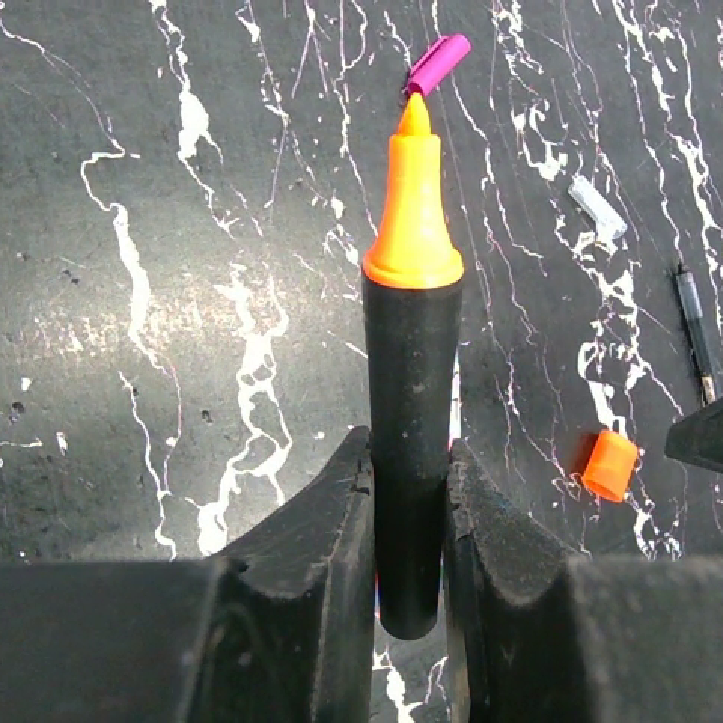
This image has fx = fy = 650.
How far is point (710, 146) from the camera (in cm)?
43.8
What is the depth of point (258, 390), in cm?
26.7
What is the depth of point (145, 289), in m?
0.248
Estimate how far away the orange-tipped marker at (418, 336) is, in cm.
10.6
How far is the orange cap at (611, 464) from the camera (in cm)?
36.2
